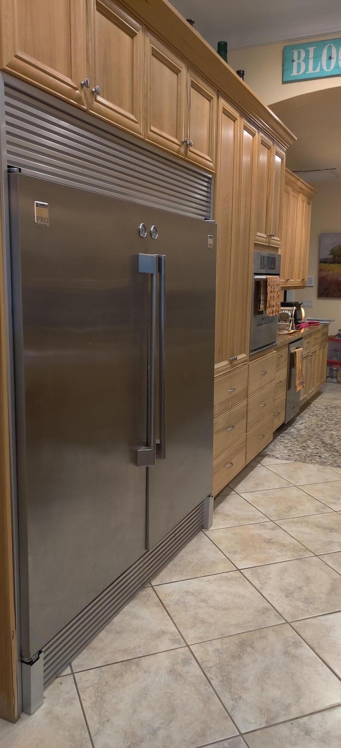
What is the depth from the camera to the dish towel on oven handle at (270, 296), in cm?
363.7
